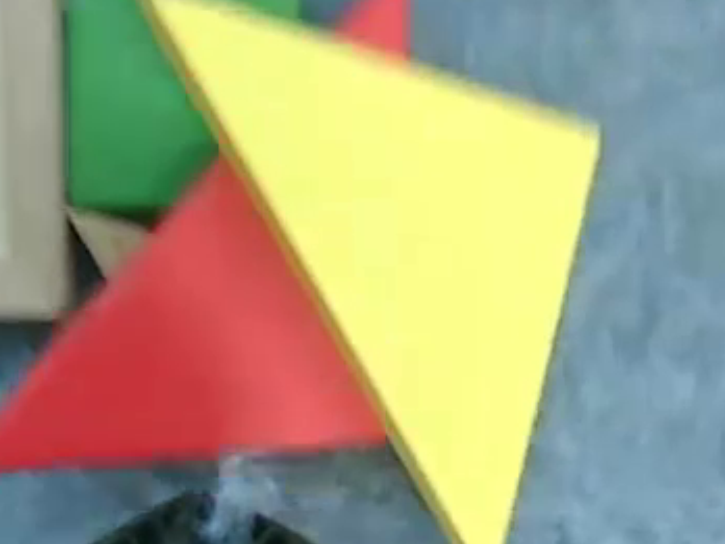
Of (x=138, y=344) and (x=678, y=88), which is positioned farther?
(x=678, y=88)

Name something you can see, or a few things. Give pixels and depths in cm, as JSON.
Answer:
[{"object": "green square", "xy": [123, 105], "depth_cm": 13.3}, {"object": "red triangle", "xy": [190, 365], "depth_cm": 11.8}, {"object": "yellow triangle", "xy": [409, 219], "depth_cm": 12.5}]

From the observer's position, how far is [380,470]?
145 millimetres

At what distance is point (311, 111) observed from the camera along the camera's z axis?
0.12 meters

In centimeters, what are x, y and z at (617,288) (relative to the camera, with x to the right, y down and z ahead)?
(3.7, 0.3, 14.2)

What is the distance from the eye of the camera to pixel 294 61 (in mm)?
121

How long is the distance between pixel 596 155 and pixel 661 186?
11mm

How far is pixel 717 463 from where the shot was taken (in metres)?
0.14

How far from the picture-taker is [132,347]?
0.383 ft

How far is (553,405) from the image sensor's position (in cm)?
14.4

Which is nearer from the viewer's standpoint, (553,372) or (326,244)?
(326,244)

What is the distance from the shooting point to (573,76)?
140 mm

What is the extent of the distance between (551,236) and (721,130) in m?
0.03

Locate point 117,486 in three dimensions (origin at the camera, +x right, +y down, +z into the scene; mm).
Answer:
(-39, 34, 146)

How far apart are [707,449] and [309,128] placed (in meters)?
0.08

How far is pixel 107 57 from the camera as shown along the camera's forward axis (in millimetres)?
133
